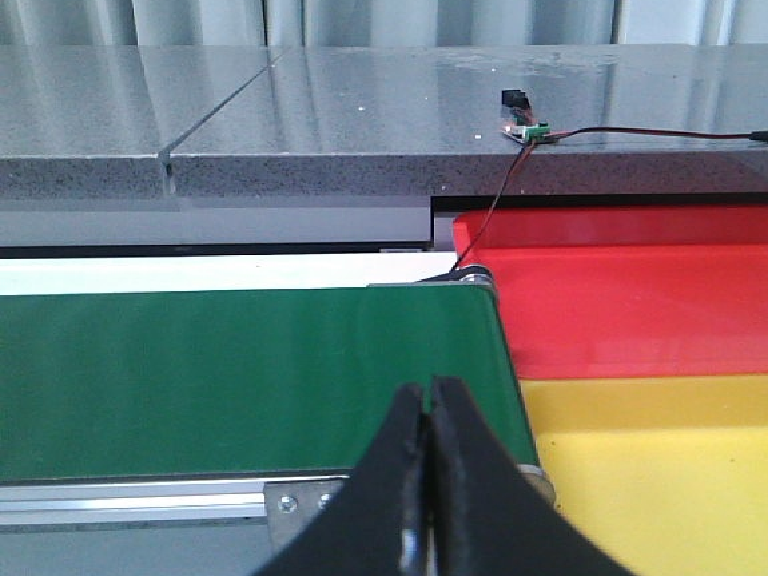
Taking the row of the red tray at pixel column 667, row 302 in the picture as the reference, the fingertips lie below it.
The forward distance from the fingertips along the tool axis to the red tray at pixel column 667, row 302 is 355 millimeters.
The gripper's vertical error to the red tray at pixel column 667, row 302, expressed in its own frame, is 140 millimeters down.
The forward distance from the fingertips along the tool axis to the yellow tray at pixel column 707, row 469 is 181 millimeters.
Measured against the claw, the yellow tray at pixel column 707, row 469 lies right.
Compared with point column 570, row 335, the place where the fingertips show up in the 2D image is lower.
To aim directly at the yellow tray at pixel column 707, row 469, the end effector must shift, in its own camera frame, down.
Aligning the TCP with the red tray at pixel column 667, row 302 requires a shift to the right.
